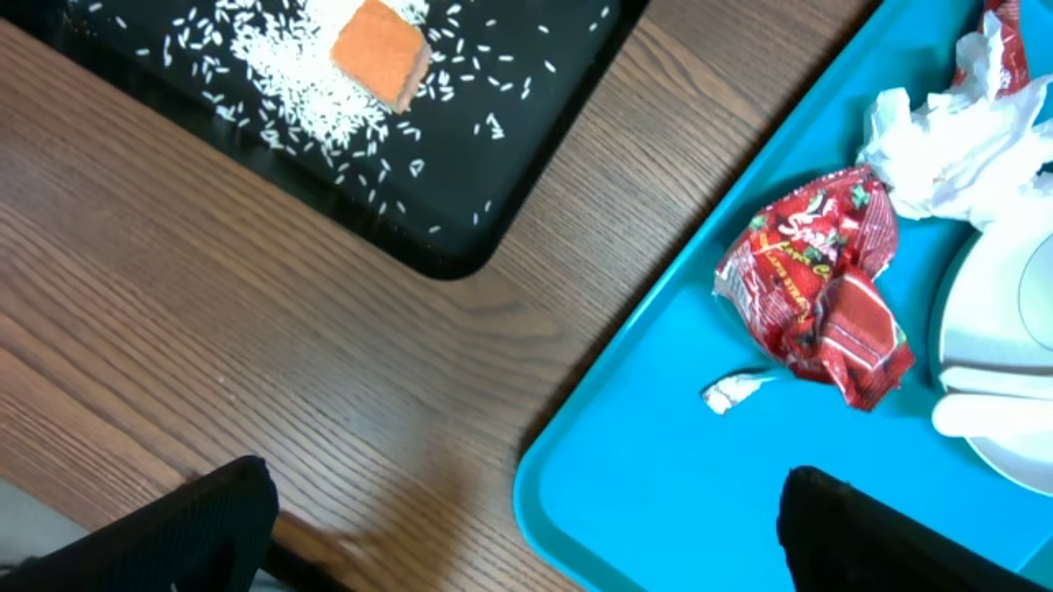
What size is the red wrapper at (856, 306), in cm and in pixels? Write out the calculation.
Real size ≈ 11.0 cm
Edges: (769, 205), (908, 365)
Size in the image = √((908 - 769)² + (365 - 205)²) = 212 px
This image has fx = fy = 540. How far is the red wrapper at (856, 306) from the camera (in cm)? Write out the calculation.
Distance from the camera = focal length · real size / size in the image = 540 · 11.0 / 212 = 28.0 cm
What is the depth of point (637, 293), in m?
0.30
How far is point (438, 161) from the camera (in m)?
0.28
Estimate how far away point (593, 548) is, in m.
0.32
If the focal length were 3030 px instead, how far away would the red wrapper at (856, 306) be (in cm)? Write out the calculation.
Distance from the camera = focal length · real size / size in the image = 3030 · 11.0 / 212 = 157.2 cm
